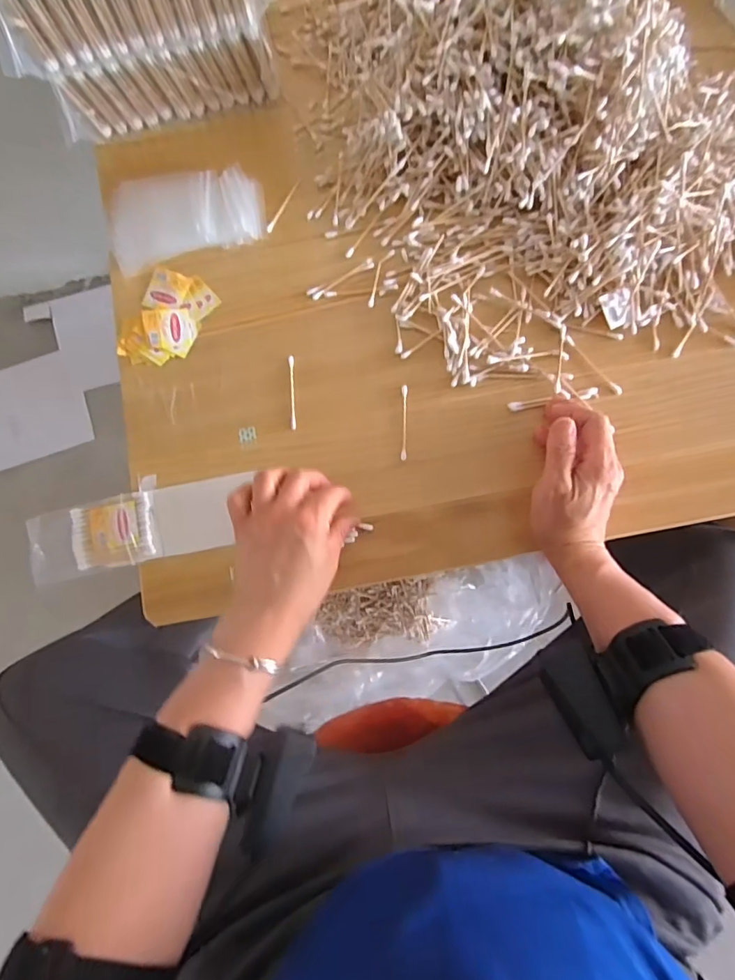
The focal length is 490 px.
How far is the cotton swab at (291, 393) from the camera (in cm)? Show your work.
Edge pixels: (290, 355), (293, 431)
Real span: about 7.2 cm
Span in the image = sqrt((293 - 290)^2 + (431 - 355)^2) = 76 px
Distance = focal length * real span / span in the image = 490 * 7.2 / 76 = 46.4 cm
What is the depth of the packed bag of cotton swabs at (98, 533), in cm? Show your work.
Edge pixels: (29, 558), (153, 520)
Real span: about 12.0 cm
Span in the image = sqrt((153 - 29)^2 + (558 - 520)^2) = 130 px
Distance = focal length * real span / span in the image = 490 * 12.0 / 130 = 45.2 cm
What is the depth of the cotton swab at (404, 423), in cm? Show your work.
Edge pixels: (404, 384), (403, 462)
Real span: about 7.2 cm
Span in the image = sqrt((404 - 403)^2 + (462 - 384)^2) = 78 px
Distance = focal length * real span / span in the image = 490 * 7.2 / 78 = 45.2 cm
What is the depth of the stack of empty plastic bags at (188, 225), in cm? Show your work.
Edge pixels: (110, 232), (261, 188)
Real span: about 16.1 cm
Span in the image = sqrt((261 - 110)^2 + (232 - 188)^2) = 157 px
Distance = focal length * real span / span in the image = 490 * 16.1 / 157 = 50.2 cm
